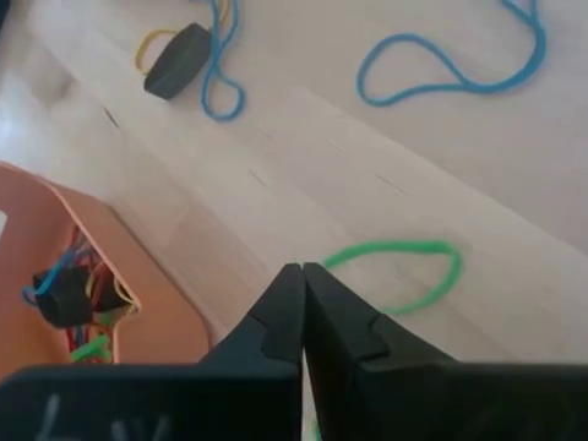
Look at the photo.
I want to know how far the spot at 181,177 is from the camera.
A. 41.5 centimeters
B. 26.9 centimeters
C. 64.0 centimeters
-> B
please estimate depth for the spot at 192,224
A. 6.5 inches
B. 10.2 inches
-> B
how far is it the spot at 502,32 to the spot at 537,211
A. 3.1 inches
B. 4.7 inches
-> A
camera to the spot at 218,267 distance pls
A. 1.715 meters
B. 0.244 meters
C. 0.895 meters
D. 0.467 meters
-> B
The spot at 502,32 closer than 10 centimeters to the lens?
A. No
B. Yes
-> A
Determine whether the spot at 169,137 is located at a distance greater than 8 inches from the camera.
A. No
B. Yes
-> B
